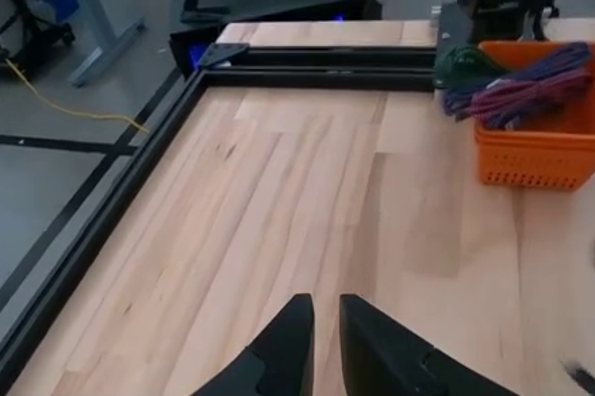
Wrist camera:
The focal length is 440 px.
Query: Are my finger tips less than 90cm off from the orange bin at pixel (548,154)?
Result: yep
